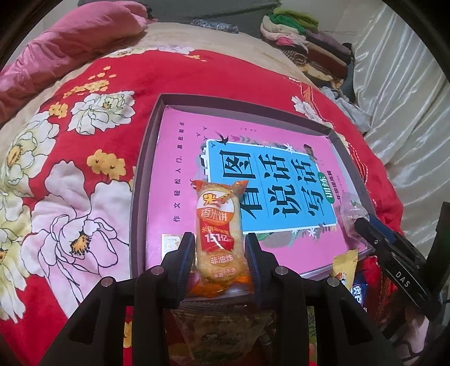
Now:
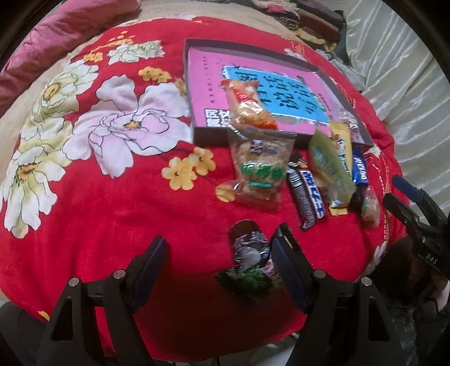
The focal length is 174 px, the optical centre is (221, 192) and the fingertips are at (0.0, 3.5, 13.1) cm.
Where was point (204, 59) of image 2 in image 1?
[180, 128]
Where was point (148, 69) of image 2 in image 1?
[98, 155]
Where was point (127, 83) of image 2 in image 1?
[76, 173]
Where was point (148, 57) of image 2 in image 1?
[107, 126]
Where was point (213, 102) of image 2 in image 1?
[177, 220]
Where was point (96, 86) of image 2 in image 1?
[45, 172]
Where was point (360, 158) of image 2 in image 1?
[359, 285]
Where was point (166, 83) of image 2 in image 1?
[118, 182]
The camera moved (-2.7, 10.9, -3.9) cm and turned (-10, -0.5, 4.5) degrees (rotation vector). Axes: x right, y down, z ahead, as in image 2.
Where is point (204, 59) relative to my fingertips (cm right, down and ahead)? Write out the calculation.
Same point in image 1: (180, 128)
Lens distortion: too large to triangulate
Depth by eye ≈ 22.1 cm
Right of the camera ≈ -2.9 cm
Down from the camera ≈ -21.7 cm
From the fingertips = (right, down, depth) - fingertips = (-2.9, -21.7, 22.1) - (0.0, 3.5, 13.1) = (-2.9, -25.2, 9.0) cm
Between the fingers? no
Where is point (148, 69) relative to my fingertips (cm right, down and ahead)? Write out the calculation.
Same point in image 1: (98, 155)
Lens distortion: too large to triangulate
Depth by eye ≈ 16.8 cm
Right of the camera ≈ -9.5 cm
Down from the camera ≈ -16.0 cm
From the fingertips = (right, down, depth) - fingertips = (-9.5, -16.0, 16.8) - (0.0, 3.5, 13.1) = (-9.5, -19.5, 3.7) cm
Between the fingers? no
